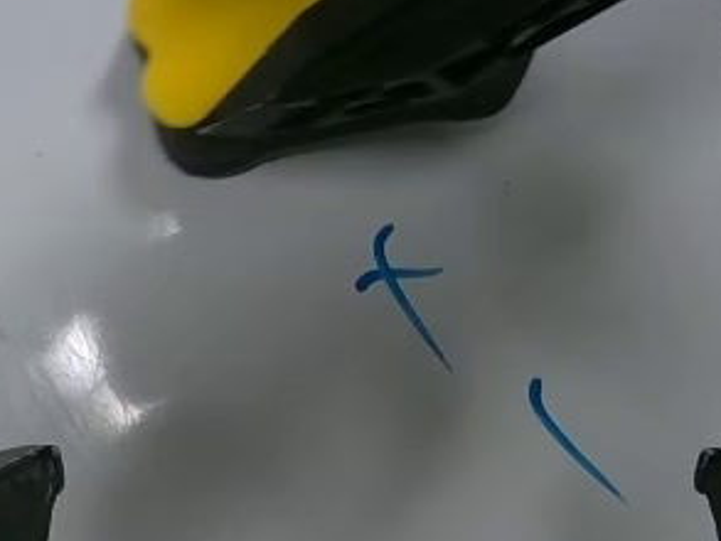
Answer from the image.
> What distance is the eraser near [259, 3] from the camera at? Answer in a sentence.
Seen from the camera, the eraser near [259, 3] lies at a depth of 163 mm.
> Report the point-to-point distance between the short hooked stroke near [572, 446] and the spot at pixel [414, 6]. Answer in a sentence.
The distance of the short hooked stroke near [572, 446] from the spot at pixel [414, 6] is about 98 mm.
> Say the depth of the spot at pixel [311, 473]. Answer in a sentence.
The spot at pixel [311, 473] has a depth from the camera of 177 mm.
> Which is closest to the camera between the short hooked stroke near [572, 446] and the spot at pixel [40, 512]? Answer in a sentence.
Checking the short hooked stroke near [572, 446] against the spot at pixel [40, 512], the one with less depth is the spot at pixel [40, 512].
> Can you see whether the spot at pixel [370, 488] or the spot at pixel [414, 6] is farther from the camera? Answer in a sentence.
In terms of distance to the camera, between the spot at pixel [370, 488] and the spot at pixel [414, 6] the larger belongs to the spot at pixel [370, 488].
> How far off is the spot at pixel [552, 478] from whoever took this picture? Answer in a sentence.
The z-distance from the camera to the spot at pixel [552, 478] is 190 mm.
